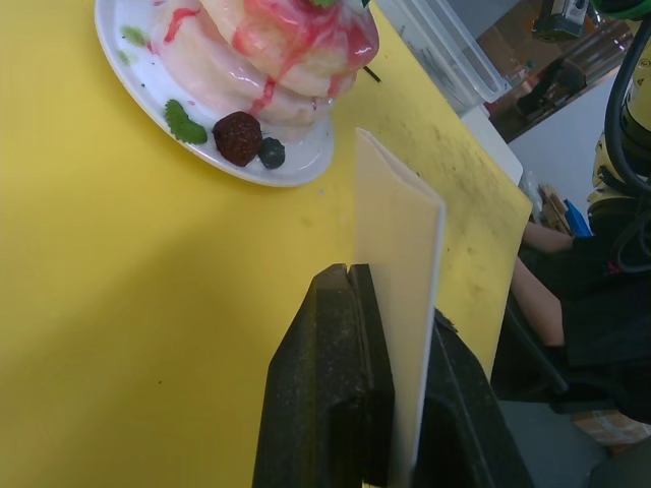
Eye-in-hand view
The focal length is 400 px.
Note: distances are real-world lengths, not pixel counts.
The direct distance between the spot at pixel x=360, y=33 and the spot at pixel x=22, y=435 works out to 6 in.
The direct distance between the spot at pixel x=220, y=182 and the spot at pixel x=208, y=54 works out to 2 in.
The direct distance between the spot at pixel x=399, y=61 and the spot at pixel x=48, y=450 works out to 16 in.
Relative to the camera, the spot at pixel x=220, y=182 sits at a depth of 6 in.
